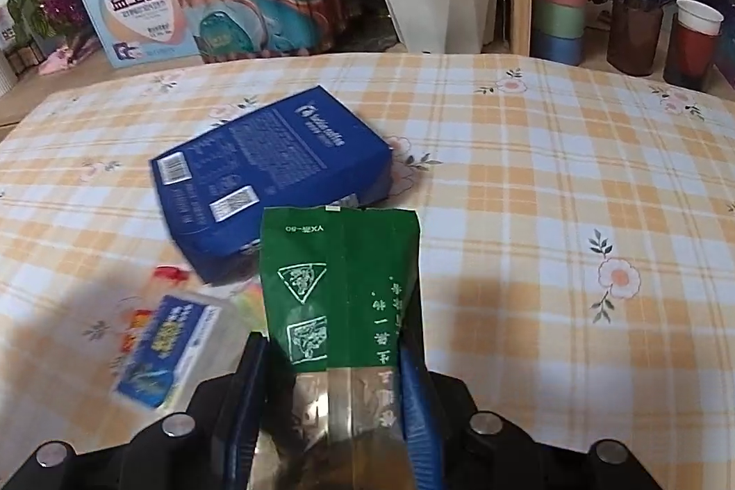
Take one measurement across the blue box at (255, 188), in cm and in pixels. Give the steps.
True size ≈ 14.8 cm
Edges: (169, 231), (373, 131)
Size in pixels = √((373 - 169)² + (231 - 131)²) = 227 px
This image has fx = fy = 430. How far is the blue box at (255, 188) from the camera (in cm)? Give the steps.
Depth = focal length × true size / size in pixels = 430 × 14.8 / 227 = 28.0 cm
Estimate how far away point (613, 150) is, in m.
0.29
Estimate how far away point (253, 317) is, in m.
0.25
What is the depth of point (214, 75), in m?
0.50
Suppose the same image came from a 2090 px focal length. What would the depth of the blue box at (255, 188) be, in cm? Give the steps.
Depth = focal length × true size / size in pixels = 2090 × 14.8 / 227 = 136.3 cm
